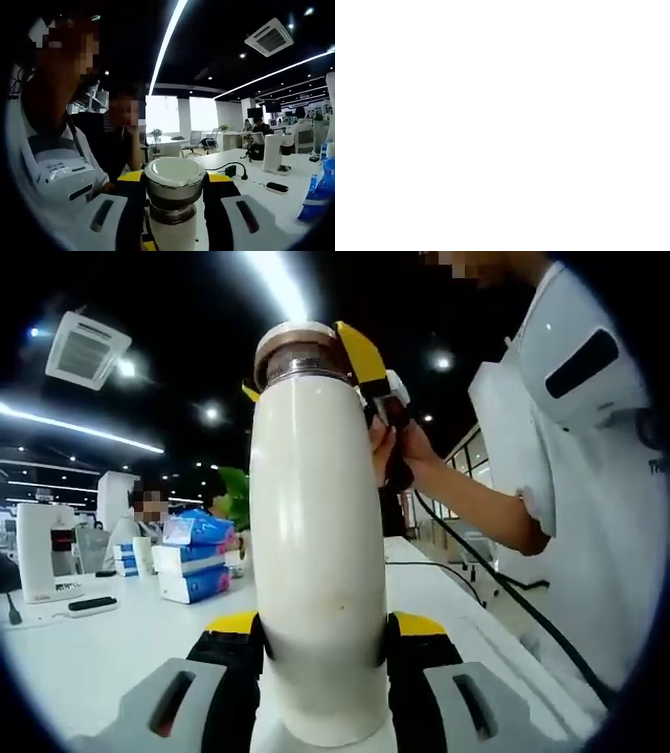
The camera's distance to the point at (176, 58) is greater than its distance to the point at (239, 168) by 2.3 m.
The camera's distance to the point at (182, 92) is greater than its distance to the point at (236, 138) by 1.9 m.
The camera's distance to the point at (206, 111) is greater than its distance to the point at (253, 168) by 5.1 m.
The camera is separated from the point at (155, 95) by 5.2 m.
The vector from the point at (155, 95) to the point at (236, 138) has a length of 4.1 m.
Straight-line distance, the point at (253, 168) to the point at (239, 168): 0.1 m.
